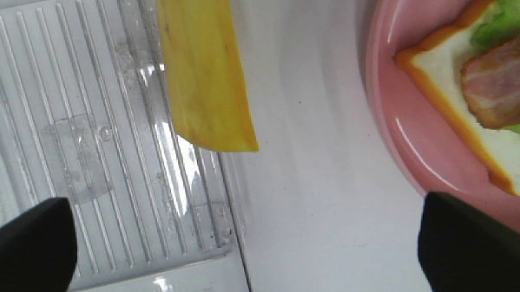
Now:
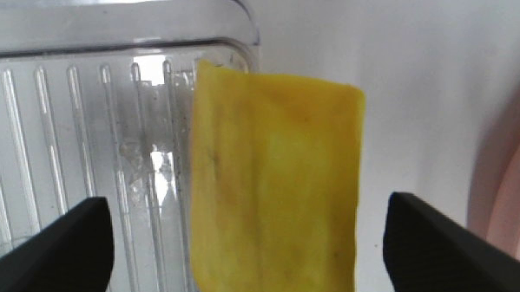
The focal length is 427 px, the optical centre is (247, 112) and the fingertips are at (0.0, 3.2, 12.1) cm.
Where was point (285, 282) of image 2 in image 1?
[208, 79]
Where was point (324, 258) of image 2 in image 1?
[221, 52]
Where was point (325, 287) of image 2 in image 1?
[226, 69]
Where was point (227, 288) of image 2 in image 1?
[187, 110]
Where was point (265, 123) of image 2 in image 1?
out of view
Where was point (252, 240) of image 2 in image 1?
[191, 65]
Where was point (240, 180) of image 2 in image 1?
[179, 31]
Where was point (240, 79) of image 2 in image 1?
out of view
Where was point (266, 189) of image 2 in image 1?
[189, 27]
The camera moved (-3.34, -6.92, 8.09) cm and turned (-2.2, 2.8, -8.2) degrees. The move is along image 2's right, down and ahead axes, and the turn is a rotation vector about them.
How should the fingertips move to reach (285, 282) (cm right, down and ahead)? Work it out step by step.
Same point in image 1: (208, 79)
Lens distortion: small
Without the rotation = (208, 79) rotated by (2.2, -2.8, 8.2) degrees = (193, 55)
Disparity in y = 55 - 282 = -227 px
Pixels from centre = 55 - 112 = -57 px
Depth = (focal length * move down - pixels from centre * move ahead) / disparity = (427 * (-6.92) - (-57) * 8.09) / (-227) = (-2954.84 - (-461.13)) / (-227) = -2493.71 / (-227) = 11.0 cm
Right of the camera = (x - centre x) * depth / focal length = (285 - 247) * 11.0 / 427 = 1.0 cm
Down from the camera = (y - centre y) * depth / focal length = (282 - 112) * 11.0 / 427 = 4.4 cm
Offset = (right, down, depth) - fingertips = (1.0, 4.4, 11.0) - (0.0, 3.2, 12.1) = (1.0, 1.2, -1.1) cm
Between the fingers? yes
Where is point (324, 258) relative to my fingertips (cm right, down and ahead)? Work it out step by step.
Same point in image 1: (221, 52)
Lens distortion: small
Without the rotation = (221, 52) rotated by (2.2, -2.8, 8.2) degrees = (210, 30)
Disparity in y = 30 - 258 = -228 px
Pixels from centre = 30 - 112 = -82 px
Depth = (focal length * move down - pixels from centre * move ahead) / disparity = (427 * (-6.92) - (-82) * 8.09) / (-228) = (-2954.84 - (-663.38)) / (-228) = -2291.46 / (-228) = 10.1 cm
Right of the camera = (x - centre x) * depth / focal length = (324 - 247) * 10.1 / 427 = 1.8 cm
Down from the camera = (y - centre y) * depth / focal length = (258 - 112) * 10.1 / 427 = 3.5 cm
Offset = (right, down, depth) - fingertips = (1.8, 3.5, 10.1) - (0.0, 3.2, 12.1) = (1.8, 0.3, -2.0) cm
Between the fingers? yes
